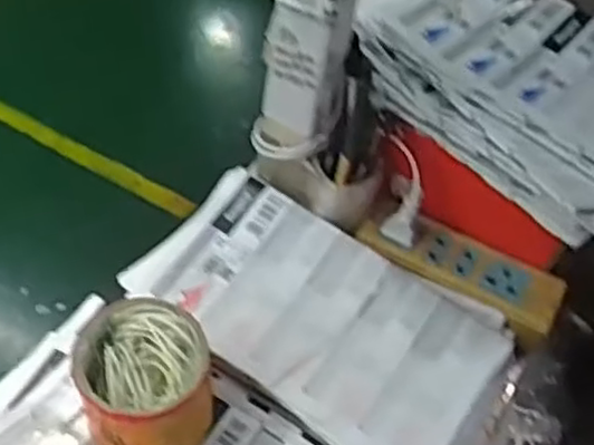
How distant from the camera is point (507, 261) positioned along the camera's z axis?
0.601 meters

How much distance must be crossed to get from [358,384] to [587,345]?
1.754ft

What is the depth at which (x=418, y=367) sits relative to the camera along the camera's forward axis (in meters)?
0.539

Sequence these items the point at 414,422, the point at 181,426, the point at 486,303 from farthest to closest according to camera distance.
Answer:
the point at 486,303
the point at 414,422
the point at 181,426

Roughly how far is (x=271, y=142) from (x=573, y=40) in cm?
24.5

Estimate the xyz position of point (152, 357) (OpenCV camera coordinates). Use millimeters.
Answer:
(-91, 85, 476)

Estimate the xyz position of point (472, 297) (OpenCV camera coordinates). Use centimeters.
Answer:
(12.8, 5.6, 58.5)

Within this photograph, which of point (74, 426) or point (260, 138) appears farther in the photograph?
point (260, 138)

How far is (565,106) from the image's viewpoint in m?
0.585

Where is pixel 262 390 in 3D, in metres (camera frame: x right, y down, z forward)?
(-0.023, 0.113, 0.513)

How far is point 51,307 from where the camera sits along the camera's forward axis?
597mm

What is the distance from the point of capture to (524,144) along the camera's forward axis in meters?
0.550

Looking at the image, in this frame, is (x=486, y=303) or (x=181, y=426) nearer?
(x=181, y=426)

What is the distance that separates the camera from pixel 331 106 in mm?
575

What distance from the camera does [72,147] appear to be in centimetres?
70.5

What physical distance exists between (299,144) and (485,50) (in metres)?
0.160

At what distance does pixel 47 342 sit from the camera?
1.749ft

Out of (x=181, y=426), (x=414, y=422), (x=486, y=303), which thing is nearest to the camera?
(x=181, y=426)

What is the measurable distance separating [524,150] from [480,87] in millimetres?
69

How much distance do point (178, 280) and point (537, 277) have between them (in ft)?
0.869

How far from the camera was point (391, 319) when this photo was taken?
55.7cm

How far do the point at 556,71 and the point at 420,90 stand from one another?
0.112 metres

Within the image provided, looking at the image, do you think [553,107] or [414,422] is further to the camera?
[553,107]
